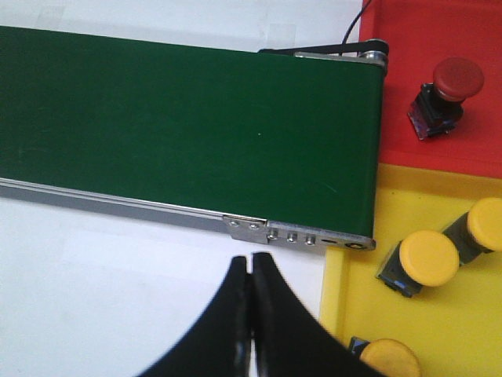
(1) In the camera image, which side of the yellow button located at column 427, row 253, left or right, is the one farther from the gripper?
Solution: Right.
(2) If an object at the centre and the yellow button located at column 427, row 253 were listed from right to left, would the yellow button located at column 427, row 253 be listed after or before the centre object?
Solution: Before.
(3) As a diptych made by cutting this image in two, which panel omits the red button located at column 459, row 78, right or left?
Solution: Left.
